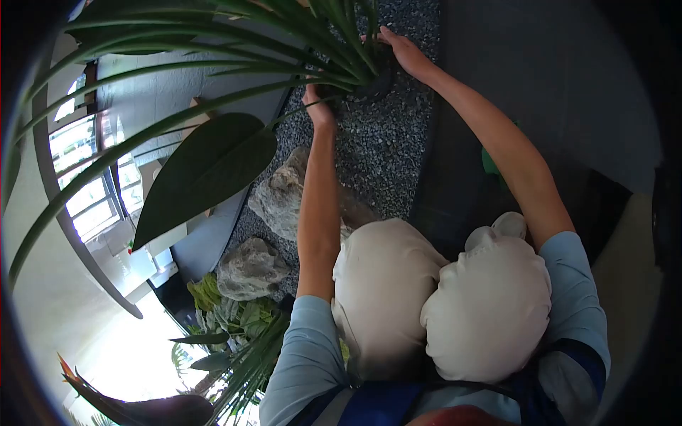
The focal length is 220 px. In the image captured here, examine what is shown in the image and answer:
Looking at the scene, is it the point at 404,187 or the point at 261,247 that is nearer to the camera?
the point at 404,187

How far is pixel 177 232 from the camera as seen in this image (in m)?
1.05

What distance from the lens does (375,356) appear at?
226mm

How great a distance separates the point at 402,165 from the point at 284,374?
0.45m

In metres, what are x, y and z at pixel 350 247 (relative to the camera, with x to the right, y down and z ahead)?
(0.015, 0.032, 0.228)

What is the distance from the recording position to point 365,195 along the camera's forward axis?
519mm

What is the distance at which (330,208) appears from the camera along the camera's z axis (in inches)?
15.13

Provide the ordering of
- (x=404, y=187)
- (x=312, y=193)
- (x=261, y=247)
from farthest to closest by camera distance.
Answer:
1. (x=261, y=247)
2. (x=404, y=187)
3. (x=312, y=193)

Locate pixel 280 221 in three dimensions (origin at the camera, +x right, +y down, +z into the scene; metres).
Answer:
(-0.142, 0.011, 0.543)

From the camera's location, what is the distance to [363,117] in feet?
1.43

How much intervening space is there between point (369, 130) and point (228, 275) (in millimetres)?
693

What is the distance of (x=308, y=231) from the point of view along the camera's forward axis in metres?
0.35

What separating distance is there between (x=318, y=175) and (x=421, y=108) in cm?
26.0

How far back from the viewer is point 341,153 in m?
0.51

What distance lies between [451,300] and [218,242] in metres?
1.09

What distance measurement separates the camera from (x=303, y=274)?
32.5cm

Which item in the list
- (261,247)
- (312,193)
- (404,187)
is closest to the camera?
(312,193)

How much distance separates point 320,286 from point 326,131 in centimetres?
29.0

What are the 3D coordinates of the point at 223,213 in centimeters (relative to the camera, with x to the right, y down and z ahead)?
(-50.8, -1.4, 89.3)

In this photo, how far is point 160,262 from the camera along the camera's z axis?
140.9 cm

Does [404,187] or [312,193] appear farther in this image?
[404,187]

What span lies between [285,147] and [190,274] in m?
1.63
